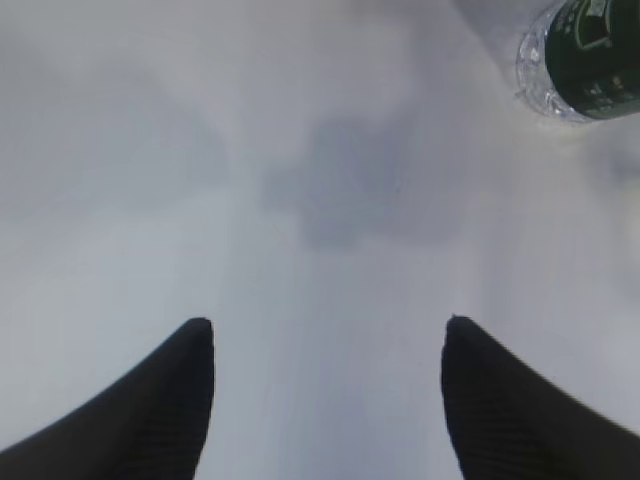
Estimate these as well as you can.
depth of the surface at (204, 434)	0.11 meters
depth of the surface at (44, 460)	0.06 meters
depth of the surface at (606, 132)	0.27 meters
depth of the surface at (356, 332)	0.25 meters
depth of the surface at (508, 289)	0.26 meters
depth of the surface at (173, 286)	0.23 meters
